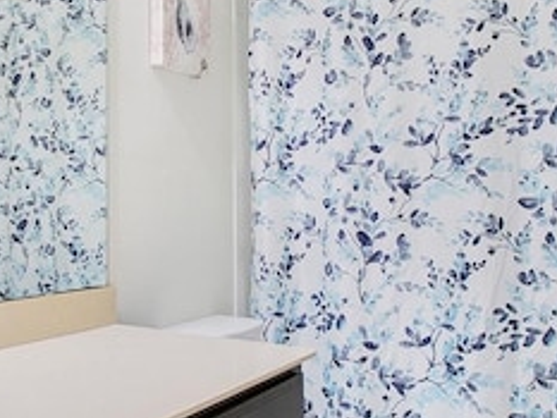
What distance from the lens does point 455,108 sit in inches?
94.7

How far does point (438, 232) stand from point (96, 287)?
1.08 m

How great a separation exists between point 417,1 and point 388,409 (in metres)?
1.28

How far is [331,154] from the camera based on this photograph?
2.53m

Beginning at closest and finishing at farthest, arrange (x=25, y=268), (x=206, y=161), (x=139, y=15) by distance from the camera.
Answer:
(x=25, y=268) → (x=139, y=15) → (x=206, y=161)

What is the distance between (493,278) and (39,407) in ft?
5.16

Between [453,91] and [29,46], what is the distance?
1298 millimetres

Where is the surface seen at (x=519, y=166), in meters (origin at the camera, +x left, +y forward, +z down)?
(-0.67, 2.35, -0.12)

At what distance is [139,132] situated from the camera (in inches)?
82.8

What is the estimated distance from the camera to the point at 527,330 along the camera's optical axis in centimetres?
233

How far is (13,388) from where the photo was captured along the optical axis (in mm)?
1259

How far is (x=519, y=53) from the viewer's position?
2.35m

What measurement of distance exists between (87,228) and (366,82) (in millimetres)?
1074

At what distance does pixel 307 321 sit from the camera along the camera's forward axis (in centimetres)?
255

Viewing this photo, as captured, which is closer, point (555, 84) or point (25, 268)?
point (25, 268)

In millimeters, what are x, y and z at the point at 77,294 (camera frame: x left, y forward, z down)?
(519, 1847, 223)

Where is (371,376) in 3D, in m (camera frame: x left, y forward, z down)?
(-0.28, 2.48, 0.54)

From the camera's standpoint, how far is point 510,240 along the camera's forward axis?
236 centimetres

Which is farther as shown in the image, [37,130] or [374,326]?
[374,326]

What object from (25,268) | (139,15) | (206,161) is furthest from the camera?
(206,161)

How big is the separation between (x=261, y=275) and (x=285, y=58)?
2.47 feet

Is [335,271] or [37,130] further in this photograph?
[335,271]

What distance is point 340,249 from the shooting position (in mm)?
2506
